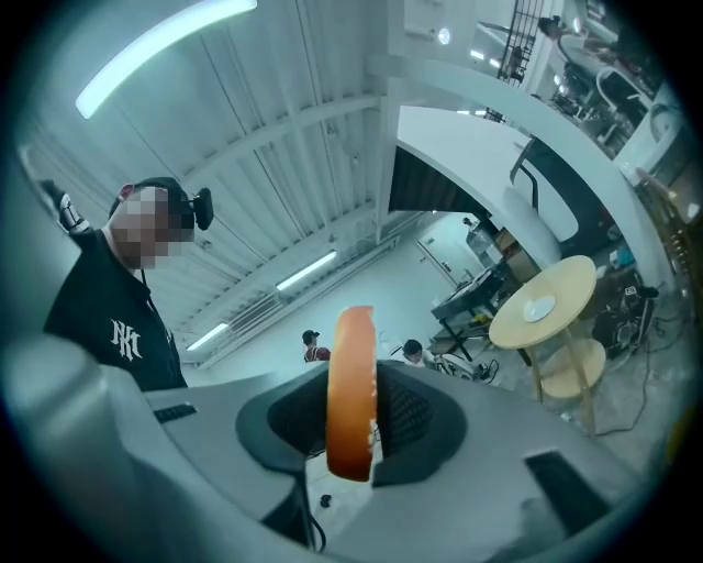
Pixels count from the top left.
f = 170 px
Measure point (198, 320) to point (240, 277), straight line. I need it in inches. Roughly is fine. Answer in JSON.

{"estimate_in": 48}

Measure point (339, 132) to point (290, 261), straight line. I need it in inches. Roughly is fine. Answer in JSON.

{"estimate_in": 78}

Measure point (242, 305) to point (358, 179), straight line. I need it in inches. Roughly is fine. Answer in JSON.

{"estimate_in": 125}

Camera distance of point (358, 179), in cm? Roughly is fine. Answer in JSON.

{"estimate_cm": 229}

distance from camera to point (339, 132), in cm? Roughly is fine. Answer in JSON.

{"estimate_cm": 152}

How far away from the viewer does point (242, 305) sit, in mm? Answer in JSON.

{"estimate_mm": 3027}

